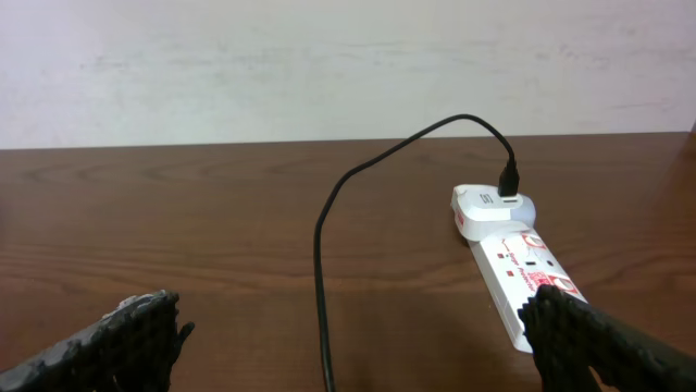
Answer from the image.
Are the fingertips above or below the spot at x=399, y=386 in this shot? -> Above.
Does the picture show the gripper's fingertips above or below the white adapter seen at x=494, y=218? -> Below.
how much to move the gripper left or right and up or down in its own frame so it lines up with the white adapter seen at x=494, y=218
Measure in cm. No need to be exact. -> 14 cm right / 8 cm down.
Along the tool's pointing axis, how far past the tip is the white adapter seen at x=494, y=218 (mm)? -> 215 mm.
